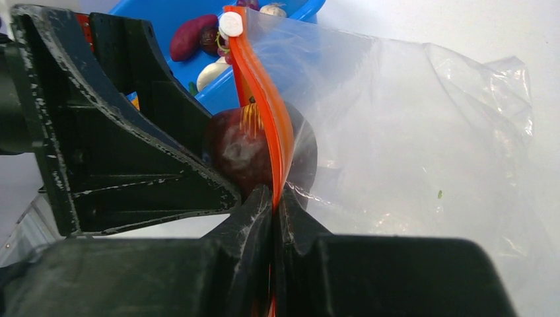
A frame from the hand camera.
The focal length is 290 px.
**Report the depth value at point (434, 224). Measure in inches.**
12.4 inches

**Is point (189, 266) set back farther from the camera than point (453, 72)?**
no

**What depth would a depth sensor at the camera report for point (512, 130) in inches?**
12.4 inches

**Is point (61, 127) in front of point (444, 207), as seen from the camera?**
yes

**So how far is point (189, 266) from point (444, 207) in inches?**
13.7 inches

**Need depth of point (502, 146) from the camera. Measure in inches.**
12.3 inches

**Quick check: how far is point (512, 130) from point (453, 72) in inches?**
3.8 inches

